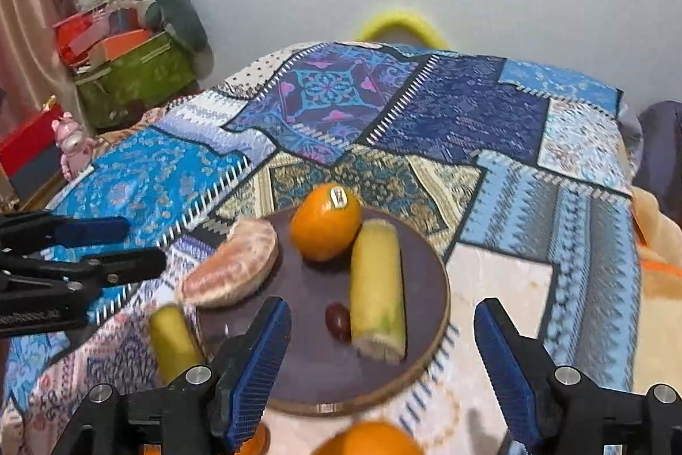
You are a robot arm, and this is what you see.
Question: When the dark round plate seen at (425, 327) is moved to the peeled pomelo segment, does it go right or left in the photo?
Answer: Left

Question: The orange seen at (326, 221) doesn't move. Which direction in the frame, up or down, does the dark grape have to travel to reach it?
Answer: Up

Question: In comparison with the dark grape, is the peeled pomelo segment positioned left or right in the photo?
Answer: Left

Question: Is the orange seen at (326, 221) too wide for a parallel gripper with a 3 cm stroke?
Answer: Yes

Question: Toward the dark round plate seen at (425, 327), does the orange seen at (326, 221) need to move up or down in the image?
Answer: Down

